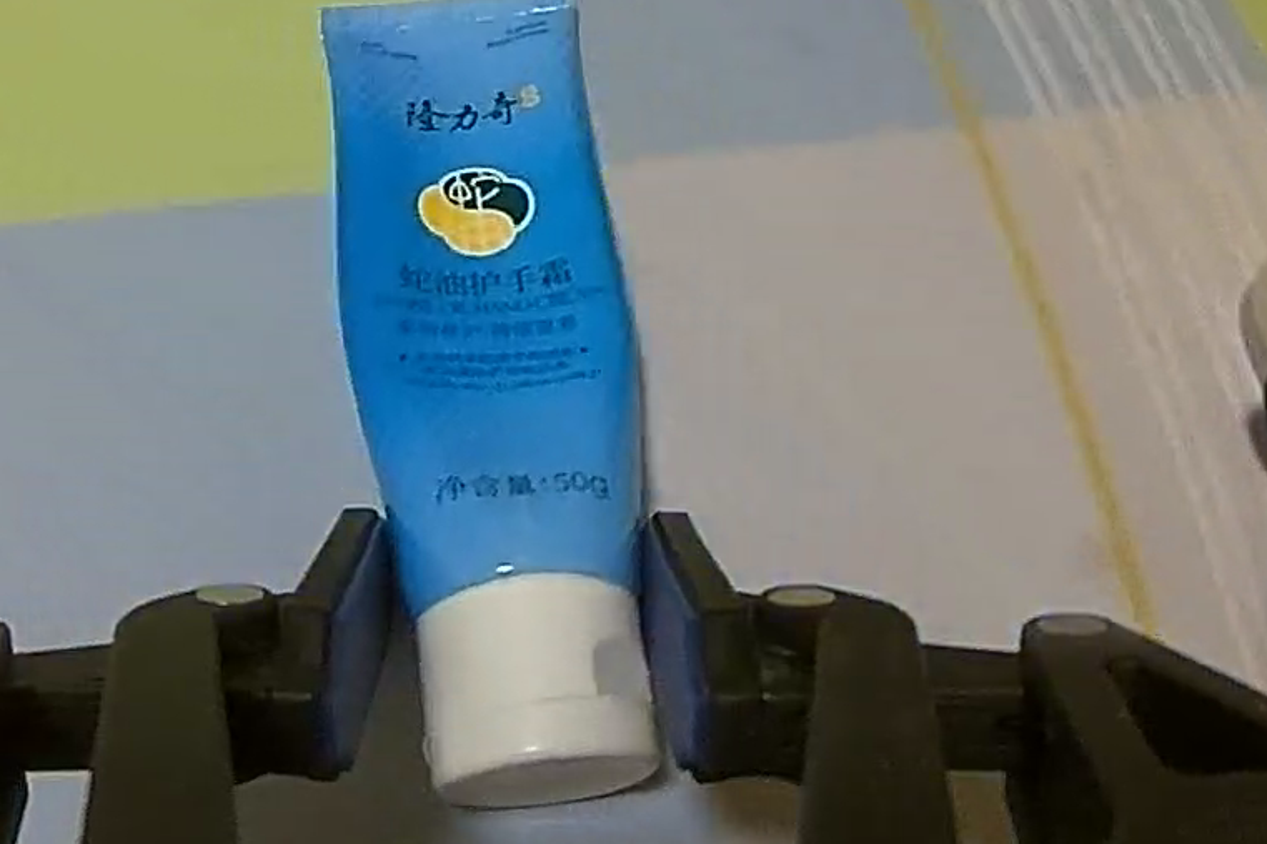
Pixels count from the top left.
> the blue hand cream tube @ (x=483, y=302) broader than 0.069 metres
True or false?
false
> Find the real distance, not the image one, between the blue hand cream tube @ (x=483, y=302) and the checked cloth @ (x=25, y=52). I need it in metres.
approximately 0.115 metres
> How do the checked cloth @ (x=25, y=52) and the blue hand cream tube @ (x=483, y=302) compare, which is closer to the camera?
the blue hand cream tube
